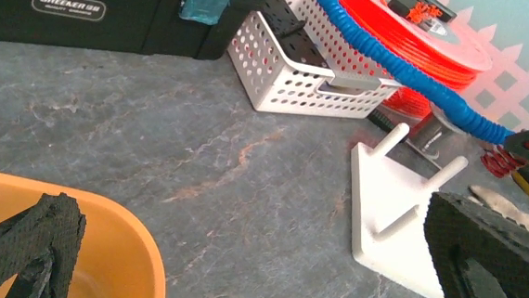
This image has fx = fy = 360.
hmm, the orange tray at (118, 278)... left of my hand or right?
left
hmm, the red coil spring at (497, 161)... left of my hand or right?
right
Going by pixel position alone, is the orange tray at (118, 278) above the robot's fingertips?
no
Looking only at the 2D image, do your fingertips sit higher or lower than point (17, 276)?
higher
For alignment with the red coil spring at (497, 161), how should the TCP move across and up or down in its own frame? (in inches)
10.0 right, 5.8 down
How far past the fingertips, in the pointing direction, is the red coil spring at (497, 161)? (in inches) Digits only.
9.7
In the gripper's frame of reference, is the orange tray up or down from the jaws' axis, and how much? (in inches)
4.4 down
